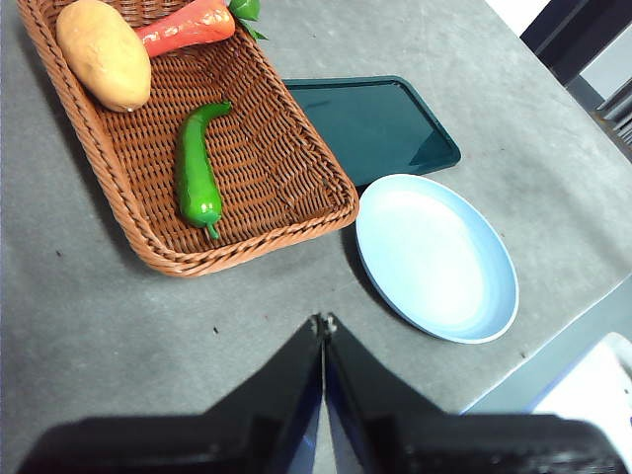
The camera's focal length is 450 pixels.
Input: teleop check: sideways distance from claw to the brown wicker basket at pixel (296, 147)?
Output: 25 mm to the left.
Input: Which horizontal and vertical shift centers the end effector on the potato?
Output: 169 mm to the left and 83 mm up.
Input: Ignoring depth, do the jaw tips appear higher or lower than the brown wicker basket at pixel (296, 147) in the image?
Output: Lower.
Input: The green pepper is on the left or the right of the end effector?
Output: Left.
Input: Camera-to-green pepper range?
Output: 358 mm.
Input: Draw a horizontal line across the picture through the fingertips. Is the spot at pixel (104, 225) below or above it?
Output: Above.
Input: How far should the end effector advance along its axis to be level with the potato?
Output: 257 mm.
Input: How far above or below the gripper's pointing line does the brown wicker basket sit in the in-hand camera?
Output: 4 mm up.
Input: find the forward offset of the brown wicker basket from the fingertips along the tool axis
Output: 308 mm.
